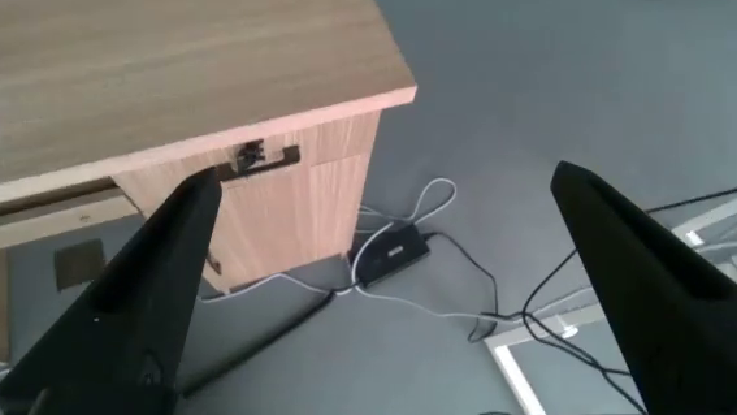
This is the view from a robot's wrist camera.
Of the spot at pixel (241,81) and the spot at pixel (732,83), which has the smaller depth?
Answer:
spot at pixel (241,81)
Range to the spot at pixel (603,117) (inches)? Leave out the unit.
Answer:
58.4
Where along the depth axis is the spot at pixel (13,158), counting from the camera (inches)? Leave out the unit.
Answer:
15.7
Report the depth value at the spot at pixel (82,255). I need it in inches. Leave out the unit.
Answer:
39.6
